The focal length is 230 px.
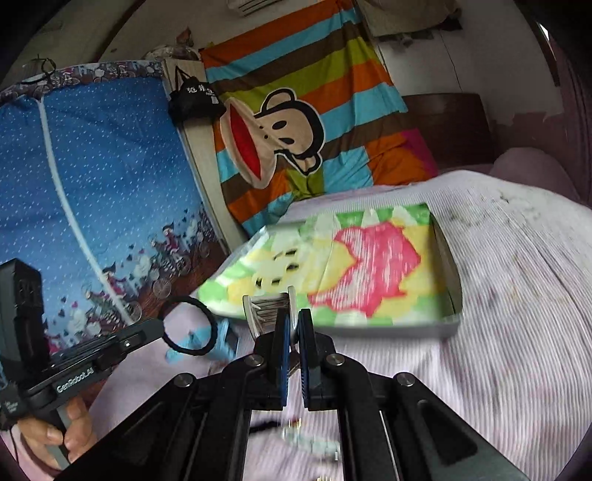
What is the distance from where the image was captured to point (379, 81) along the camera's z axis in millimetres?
1027

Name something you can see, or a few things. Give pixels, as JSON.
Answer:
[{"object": "blue dotted fabric panel", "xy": [96, 178]}, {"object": "clip", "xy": [268, 309]}, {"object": "hair tie", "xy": [191, 326]}]

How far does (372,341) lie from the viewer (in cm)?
21.9

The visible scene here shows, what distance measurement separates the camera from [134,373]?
23.9 cm

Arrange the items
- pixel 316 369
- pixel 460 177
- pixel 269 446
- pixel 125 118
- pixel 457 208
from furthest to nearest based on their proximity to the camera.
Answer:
pixel 125 118
pixel 460 177
pixel 457 208
pixel 269 446
pixel 316 369

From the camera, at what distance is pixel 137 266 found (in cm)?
77.5

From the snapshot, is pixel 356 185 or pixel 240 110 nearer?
pixel 356 185

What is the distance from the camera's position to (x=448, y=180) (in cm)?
39.1

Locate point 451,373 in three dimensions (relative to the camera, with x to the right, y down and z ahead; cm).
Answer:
(14.8, 10.7, 15.2)

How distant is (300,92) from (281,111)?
192 millimetres

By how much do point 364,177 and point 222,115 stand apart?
99.6 cm

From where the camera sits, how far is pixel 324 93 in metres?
1.182

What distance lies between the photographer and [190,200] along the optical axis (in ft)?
3.555

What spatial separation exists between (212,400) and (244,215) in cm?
142.4

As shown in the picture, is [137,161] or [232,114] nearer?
[137,161]

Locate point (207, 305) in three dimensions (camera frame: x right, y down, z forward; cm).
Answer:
(-12.5, 7.1, 31.8)

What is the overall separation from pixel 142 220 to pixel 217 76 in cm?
120.1

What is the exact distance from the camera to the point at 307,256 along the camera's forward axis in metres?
0.399
